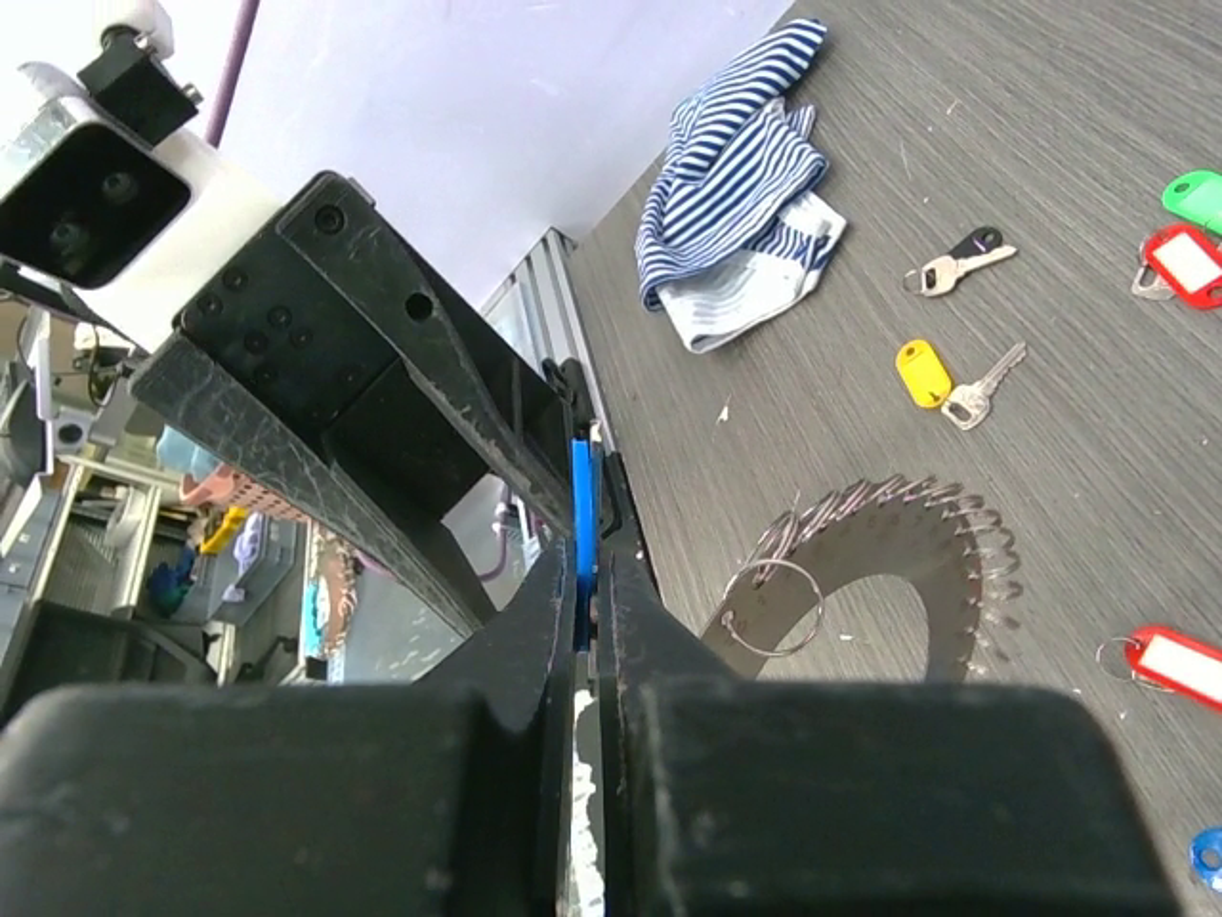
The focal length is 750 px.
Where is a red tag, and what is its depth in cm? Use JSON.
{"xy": [1165, 658], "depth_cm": 29.9}
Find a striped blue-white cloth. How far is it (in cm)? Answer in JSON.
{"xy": [736, 239], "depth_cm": 55.7}
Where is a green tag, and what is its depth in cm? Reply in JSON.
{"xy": [1180, 199], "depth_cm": 35.5}
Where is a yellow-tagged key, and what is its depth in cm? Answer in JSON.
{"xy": [927, 381], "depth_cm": 42.3}
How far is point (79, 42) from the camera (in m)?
0.179
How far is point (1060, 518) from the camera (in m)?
0.351
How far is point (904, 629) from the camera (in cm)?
39.2
